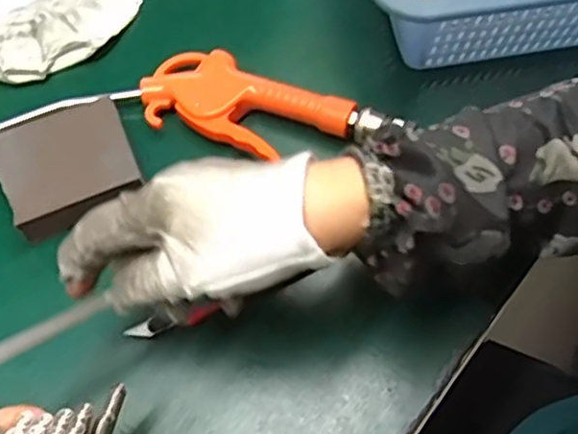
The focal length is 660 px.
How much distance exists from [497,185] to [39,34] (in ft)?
1.137

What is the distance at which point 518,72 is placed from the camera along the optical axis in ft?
1.470

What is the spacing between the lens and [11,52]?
461mm

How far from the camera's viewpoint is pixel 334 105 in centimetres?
41.4

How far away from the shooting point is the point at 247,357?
36.8 centimetres

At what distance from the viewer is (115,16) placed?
484 millimetres

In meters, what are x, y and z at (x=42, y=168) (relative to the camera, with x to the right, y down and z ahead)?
(-0.149, -0.030, 0.410)

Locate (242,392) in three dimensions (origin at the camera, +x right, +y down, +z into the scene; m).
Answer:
(-0.024, 0.093, 0.359)

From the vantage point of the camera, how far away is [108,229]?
0.295 m

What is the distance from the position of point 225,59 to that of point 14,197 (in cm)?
15.8

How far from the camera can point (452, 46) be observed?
417 mm

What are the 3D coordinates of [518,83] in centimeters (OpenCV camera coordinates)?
(16.0, -9.3, 44.9)

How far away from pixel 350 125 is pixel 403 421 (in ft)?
0.586

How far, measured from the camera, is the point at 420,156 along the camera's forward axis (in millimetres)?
267

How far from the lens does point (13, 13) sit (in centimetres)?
47.8
